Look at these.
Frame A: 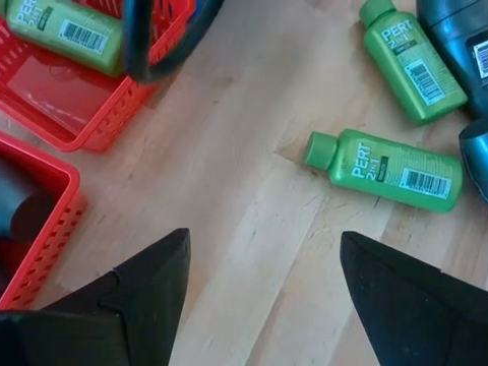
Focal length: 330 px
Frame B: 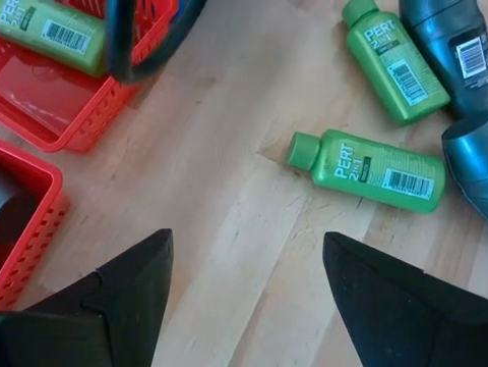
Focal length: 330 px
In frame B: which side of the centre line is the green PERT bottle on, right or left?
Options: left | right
right
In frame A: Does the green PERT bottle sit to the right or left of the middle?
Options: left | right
right
